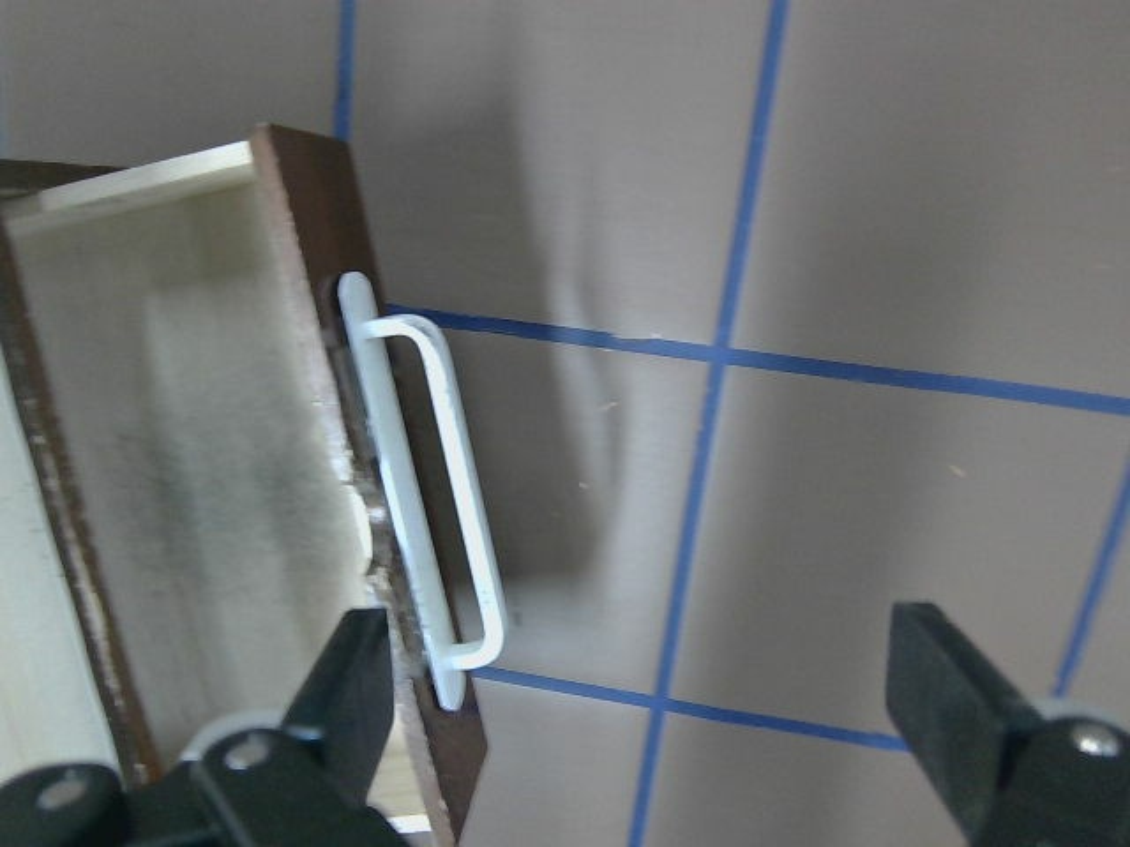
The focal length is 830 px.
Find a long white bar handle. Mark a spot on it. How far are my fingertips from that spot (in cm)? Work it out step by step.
Where the fingertips would meet: at (637, 621), depth ≈ 15.9 cm
Long white bar handle: at (449, 657), depth ≈ 36.5 cm
Forward = object depth - fingertip depth = 36.5 - 15.9 = 20.6 cm
Right of the fingertips ≈ -6.8 cm
Down from the fingertips ≈ 6.6 cm
Total distance = √(forward² + right² + down²) = √(20.6² + (-6.8)² + 6.6²) = 22.7 cm
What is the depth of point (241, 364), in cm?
41.9
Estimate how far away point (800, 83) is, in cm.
43.7
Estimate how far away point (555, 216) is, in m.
0.48
